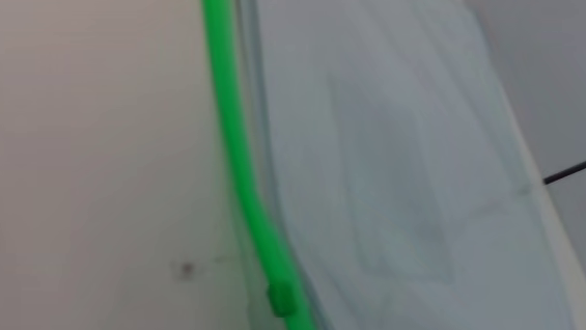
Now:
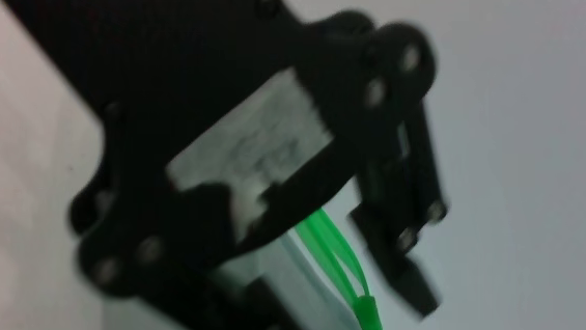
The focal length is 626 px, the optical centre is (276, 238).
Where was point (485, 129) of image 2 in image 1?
out of view
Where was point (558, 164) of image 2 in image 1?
out of view
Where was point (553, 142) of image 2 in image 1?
out of view
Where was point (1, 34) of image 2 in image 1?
out of view
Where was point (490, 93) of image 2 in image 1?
out of view
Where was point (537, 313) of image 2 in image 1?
out of view
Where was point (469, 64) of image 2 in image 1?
out of view
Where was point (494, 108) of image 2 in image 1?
out of view
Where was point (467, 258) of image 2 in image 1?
out of view
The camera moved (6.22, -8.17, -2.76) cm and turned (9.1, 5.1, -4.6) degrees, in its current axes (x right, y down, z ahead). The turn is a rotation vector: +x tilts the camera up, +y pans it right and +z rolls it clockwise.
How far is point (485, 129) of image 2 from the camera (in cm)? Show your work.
In image 1: out of view, so can't triangulate
Depth ~ 42.9 cm
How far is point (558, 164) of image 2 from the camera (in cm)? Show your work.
In image 1: out of view, so can't triangulate
Depth ~ 39.3 cm
